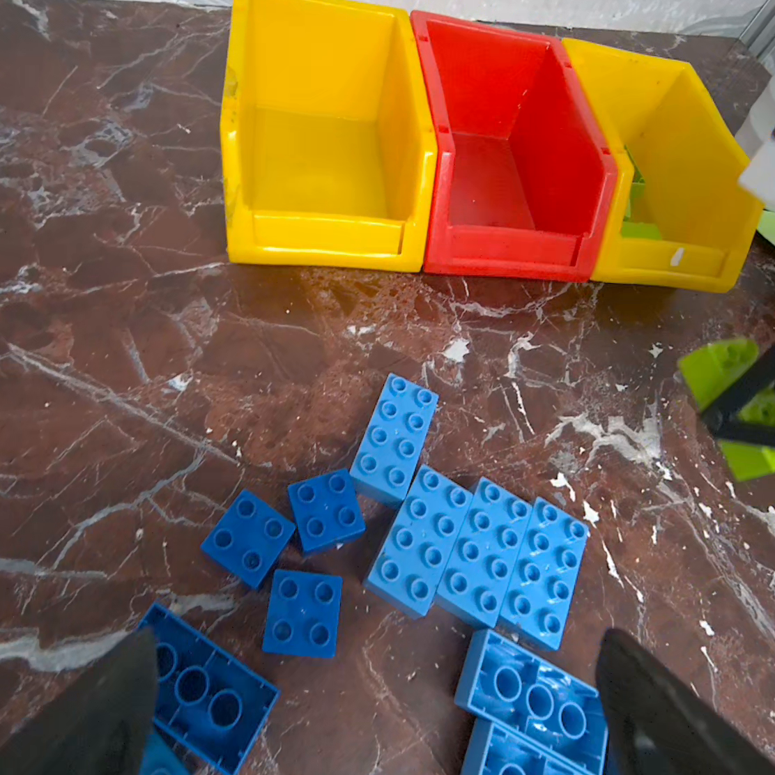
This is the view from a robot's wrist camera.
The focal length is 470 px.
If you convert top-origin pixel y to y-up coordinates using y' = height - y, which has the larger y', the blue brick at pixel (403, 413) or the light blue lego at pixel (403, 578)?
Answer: the blue brick
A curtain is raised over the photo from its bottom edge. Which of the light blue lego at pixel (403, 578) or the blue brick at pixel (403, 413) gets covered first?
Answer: the light blue lego
